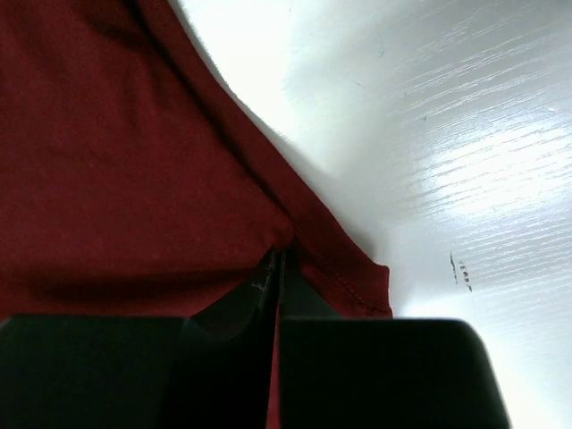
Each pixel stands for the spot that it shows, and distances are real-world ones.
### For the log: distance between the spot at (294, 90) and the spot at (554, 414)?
It's about 8.4 inches.

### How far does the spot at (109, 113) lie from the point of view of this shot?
Looks like 5.1 inches.

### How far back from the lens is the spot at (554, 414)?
Roughly 7.3 inches.

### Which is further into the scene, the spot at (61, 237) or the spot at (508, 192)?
The spot at (61, 237), by depth.

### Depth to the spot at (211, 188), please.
That's 5.5 inches.

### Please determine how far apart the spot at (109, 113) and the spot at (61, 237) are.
Around 2.7 inches.

